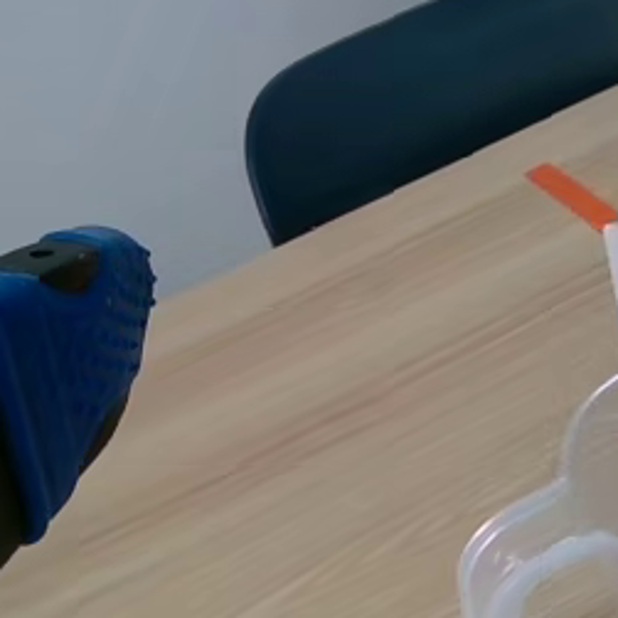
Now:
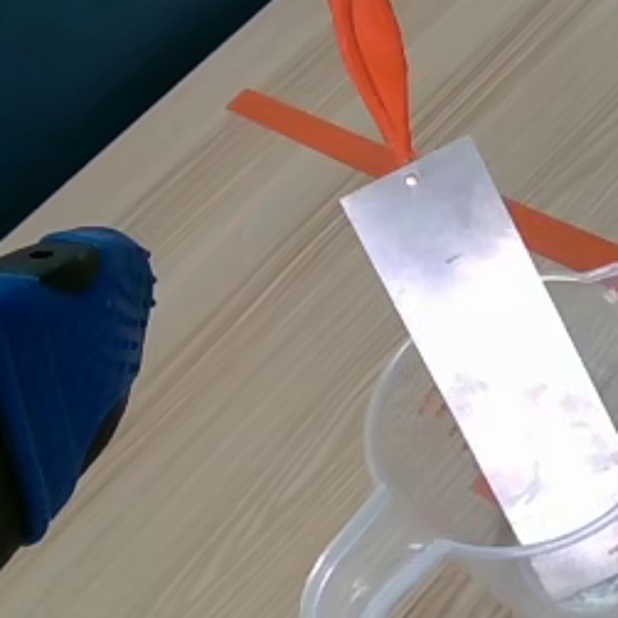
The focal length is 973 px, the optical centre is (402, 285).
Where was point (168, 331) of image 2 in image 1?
[418, 340]
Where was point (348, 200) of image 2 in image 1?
[607, 231]
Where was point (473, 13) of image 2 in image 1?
out of view
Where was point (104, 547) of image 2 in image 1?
[304, 500]
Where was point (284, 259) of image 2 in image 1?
[537, 309]
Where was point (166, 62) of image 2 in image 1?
[483, 129]
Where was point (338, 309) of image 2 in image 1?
[573, 362]
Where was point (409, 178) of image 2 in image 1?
out of view
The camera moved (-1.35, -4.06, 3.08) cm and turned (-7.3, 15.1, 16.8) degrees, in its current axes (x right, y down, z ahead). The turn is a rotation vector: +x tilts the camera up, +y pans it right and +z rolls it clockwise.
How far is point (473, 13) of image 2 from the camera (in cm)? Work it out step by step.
Same point in image 1: out of view, so can't triangulate
Depth ≈ 56.2 cm
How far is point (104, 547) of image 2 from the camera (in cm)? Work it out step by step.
Same point in image 1: (304, 500)
Lens distortion: small
With the camera's turn undone = (304, 500) rotated by (7.3, -15.1, -16.8) degrees = (93, 440)
Shift in y = 440 - 547 = -107 px
Pixels from centre = 440 - 285 = 155 px
Depth = (focal length * move down - pixels from centre * move ahead) / shift = (973 * (-4.06) - 155 * 3.08) / (-107) = (-3950.38 - 477.4) / (-107) = -4427.78 / (-107) = 41.4 cm
